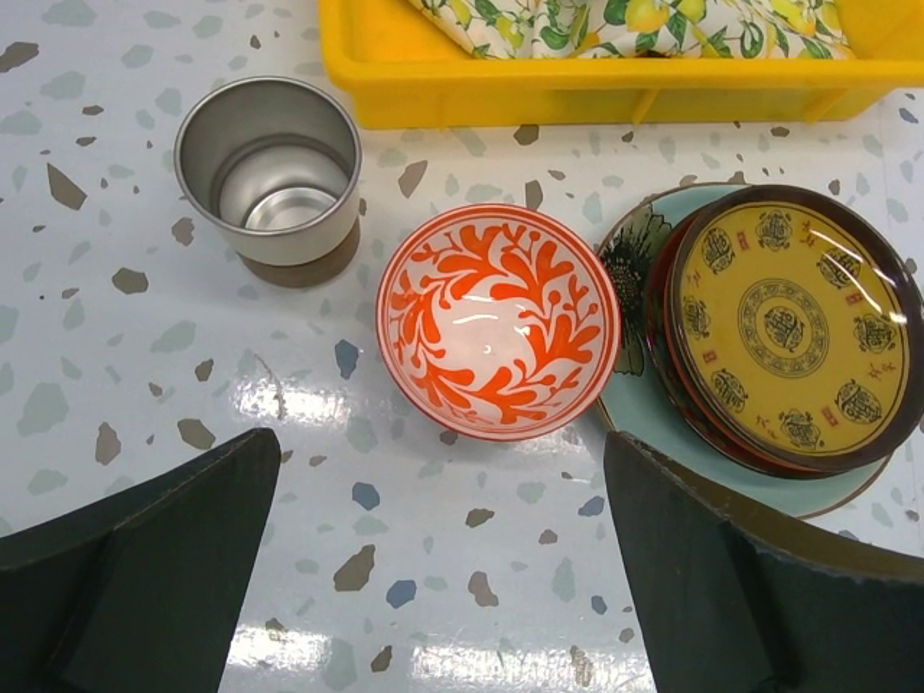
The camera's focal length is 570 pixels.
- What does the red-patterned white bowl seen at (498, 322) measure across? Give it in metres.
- 0.114m
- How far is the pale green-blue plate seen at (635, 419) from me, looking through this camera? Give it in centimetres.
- 29.8cm
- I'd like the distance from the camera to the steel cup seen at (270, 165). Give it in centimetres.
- 30.0cm
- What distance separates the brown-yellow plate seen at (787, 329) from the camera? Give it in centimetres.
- 29.5cm
